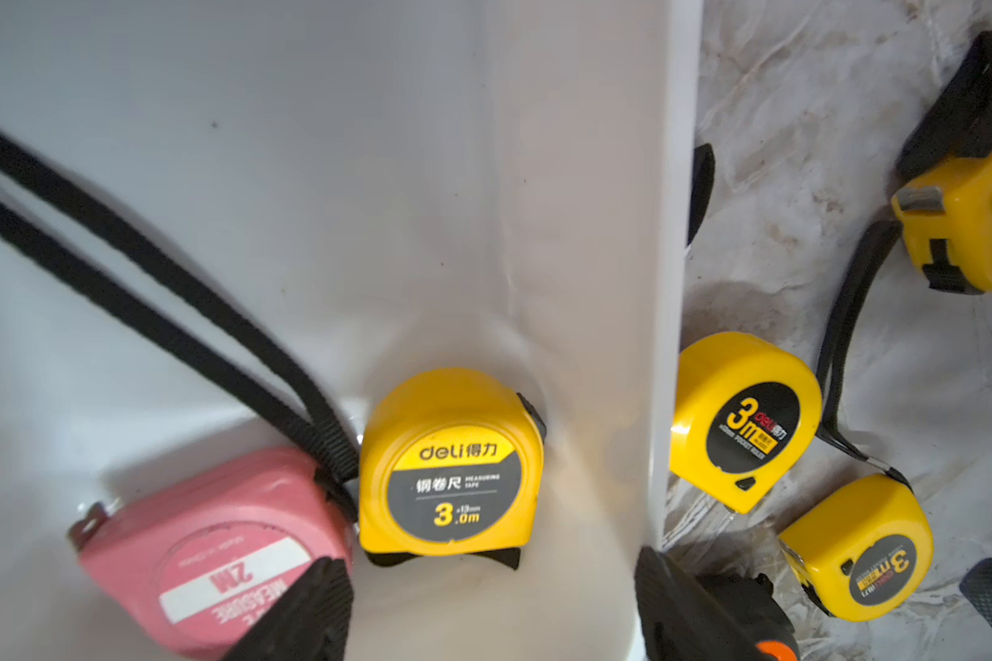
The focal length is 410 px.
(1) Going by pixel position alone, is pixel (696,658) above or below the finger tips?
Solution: Below
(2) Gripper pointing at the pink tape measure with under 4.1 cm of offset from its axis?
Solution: No
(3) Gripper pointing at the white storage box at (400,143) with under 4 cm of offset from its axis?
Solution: No
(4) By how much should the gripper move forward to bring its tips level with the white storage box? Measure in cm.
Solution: 6.3 cm
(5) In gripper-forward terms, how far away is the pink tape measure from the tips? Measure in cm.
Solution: 1.7 cm
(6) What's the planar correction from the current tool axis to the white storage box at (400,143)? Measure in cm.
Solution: Left by 2.6 cm / up by 8.3 cm
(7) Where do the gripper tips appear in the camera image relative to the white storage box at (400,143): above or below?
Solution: Below
